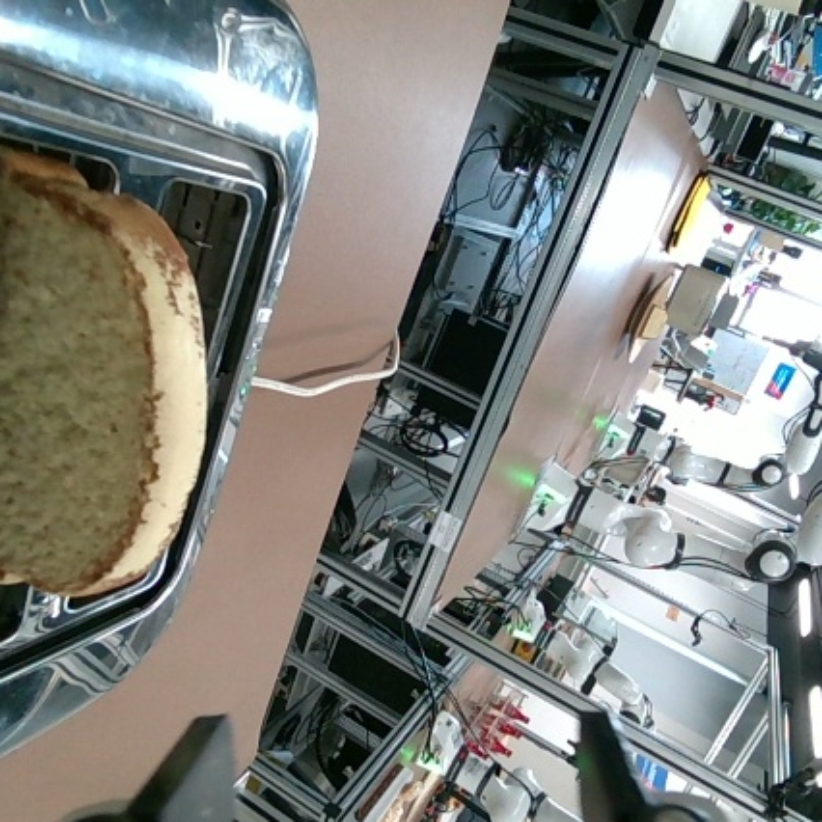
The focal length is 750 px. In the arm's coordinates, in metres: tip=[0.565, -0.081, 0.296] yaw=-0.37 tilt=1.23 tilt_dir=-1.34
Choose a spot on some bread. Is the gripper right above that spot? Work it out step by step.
Bread: pixel (62, 454)
Going straight down, the gripper lands at: (135, 566)
Gap right in the picture ≈ 0.009 m (measured in the arm's xy plane; from this camera angle, the point appears left of the landing spot)
Gap up in the picture ≈ 0.025 m
Picture right, in the arm's axes = (cos(yaw), sin(yaw)) = (cos(-0.37), sin(-0.37)) = (0.932, -0.362)
Picture up, in the arm's axes = (-sin(yaw), cos(yaw)) = (0.362, 0.932)
Move = gap right * picture right + gap up * picture up = 0.009 * (0.932, -0.362) + 0.025 * (0.362, 0.932) = (0.017, 0.020) m
New position = tip + move = (0.565, -0.081) + (0.017, 0.020) = (0.582, -0.061) m
Length of the move = sqrt(0.017^2 + 0.020^2) = 0.026 m
Lined up (within 0.02 m)? 0.026 >= 0.02, so no
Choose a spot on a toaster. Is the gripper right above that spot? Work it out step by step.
Toaster: pixel (174, 101)
Going straight down, the gripper lands at: (135, 566)
Gap right in the picture ≈ 0.086 m
Gap up in the picture ≈ 0.066 m
Picture right, in the arm's axes = (cos(yaw), sin(yaw)) = (cos(-0.37), sin(-0.37)) = (0.932, -0.362)
Picture up, in the arm's axes = (-sin(yaw), cos(yaw)) = (0.362, 0.932)
Move = gap right * picture right + gap up * picture up = 0.086 * (0.932, -0.362) + 0.066 * (0.362, 0.932) = (0.104, 0.030) m
New position = tip + move = (0.565, -0.081) + (0.104, 0.030) = (0.669, -0.051) m
Length of the move = sqrt(0.104^2 + 0.030^2) = 0.108 m
Lined up (within 0.02 m)? 0.108 >= 0.02, so no
